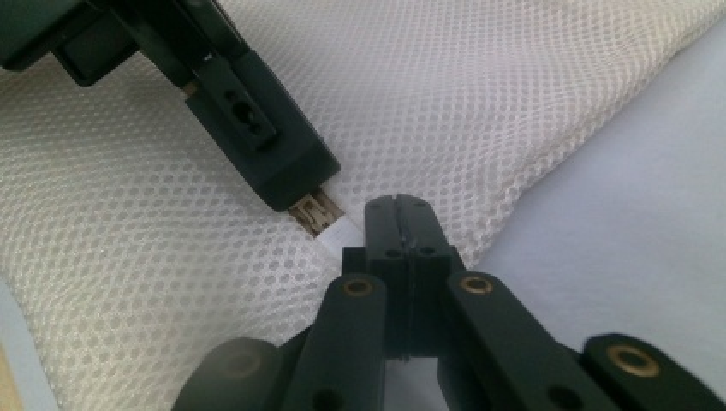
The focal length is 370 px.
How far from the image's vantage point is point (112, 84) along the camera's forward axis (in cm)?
13.9

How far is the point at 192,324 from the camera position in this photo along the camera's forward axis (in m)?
0.085

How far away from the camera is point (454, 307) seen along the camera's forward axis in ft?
0.213

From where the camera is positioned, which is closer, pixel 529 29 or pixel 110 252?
pixel 110 252

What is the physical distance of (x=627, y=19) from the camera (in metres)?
0.167

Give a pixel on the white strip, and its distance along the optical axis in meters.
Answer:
[343,233], 0.097 meters

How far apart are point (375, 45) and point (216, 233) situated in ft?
0.371

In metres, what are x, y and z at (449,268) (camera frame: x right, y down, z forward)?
(0.017, 0.012, 0.074)

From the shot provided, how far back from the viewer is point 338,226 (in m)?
0.098

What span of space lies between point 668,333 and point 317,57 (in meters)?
0.158

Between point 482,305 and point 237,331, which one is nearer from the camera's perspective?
point 482,305

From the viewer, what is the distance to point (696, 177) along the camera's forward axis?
0.140 m

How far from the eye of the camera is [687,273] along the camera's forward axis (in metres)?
0.119

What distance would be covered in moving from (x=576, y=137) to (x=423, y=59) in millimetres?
69

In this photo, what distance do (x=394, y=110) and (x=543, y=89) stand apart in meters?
0.056

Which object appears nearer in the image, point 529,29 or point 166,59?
point 166,59

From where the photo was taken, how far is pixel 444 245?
76mm

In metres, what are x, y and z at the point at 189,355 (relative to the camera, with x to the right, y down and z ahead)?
(-0.039, 0.034, 0.083)
